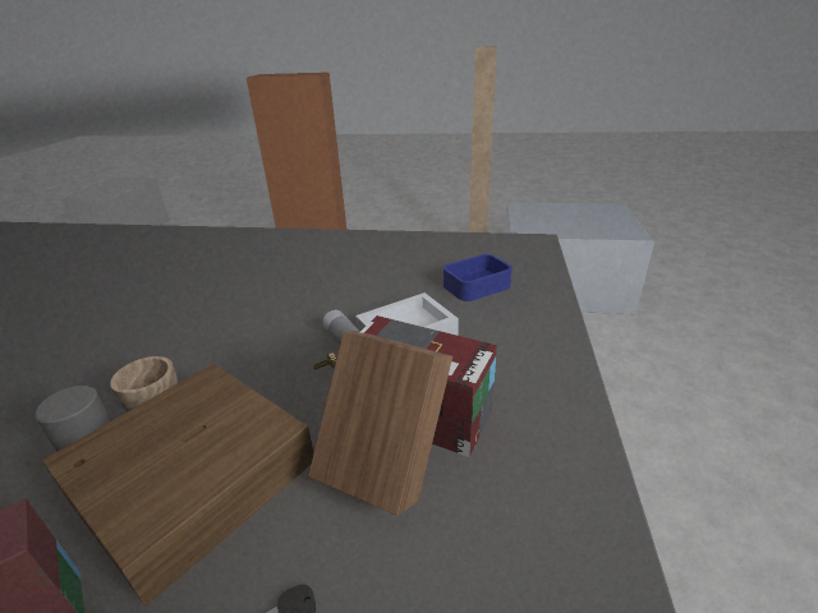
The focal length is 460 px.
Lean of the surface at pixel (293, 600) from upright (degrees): 90 deg
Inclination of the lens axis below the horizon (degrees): 31 deg
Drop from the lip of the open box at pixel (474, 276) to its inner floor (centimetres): 2.3 centimeters
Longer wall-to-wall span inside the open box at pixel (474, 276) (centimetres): 7.2 centimeters
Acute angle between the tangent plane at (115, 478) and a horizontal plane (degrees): 0 deg
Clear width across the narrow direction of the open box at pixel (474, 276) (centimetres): 5.0 centimeters
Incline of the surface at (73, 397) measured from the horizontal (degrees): 0 deg
